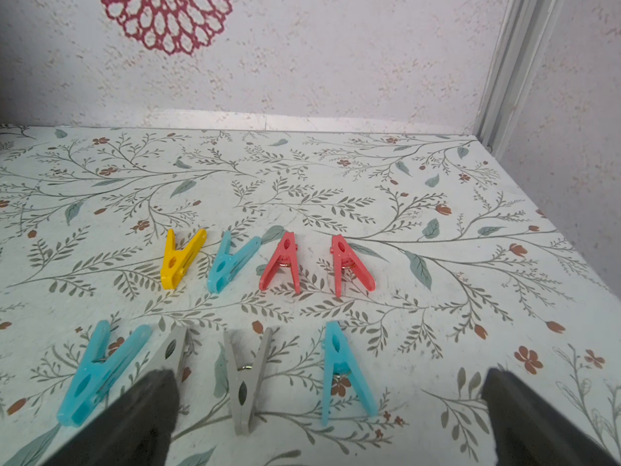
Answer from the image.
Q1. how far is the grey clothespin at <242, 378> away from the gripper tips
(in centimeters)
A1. 11.2 centimetres.

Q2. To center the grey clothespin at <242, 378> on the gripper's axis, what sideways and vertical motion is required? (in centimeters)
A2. Left 5.0 centimetres, down 7.8 centimetres.

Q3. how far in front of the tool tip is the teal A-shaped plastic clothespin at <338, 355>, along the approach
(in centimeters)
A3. 7.9 centimetres.

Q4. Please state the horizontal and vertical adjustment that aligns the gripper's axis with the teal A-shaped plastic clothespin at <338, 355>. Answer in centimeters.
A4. Right 0.4 centimetres, down 7.9 centimetres.

